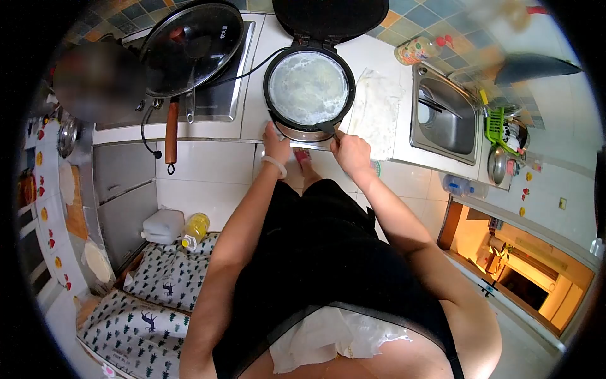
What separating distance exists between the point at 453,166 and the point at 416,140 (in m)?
0.32

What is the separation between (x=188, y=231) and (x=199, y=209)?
0.22 meters

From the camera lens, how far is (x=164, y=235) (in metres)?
0.93

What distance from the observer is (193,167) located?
1.35 meters

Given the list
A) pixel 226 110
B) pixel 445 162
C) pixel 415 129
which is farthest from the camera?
pixel 445 162

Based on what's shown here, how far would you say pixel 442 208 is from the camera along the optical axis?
1.73m

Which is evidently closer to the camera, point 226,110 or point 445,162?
point 226,110

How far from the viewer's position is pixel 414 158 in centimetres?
70.7

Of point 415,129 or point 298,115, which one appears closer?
point 298,115

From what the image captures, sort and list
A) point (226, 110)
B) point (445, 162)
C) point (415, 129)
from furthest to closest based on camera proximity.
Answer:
point (445, 162)
point (415, 129)
point (226, 110)

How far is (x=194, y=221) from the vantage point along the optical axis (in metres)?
1.13

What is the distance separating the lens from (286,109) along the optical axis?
0.54 m

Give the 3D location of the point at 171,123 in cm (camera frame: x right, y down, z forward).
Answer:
(-33.2, -16.7, 34.3)

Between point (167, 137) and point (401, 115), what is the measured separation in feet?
2.49

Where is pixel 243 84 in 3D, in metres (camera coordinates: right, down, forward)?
(-0.215, -0.342, 0.503)

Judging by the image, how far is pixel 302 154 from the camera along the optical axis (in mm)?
1256

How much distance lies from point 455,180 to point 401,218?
1.62m

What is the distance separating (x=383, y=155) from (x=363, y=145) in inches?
11.69

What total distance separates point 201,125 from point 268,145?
0.26m

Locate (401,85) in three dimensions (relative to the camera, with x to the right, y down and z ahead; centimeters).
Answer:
(34.2, -41.9, 60.4)

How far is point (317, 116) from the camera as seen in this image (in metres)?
0.56

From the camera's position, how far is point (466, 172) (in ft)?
2.68
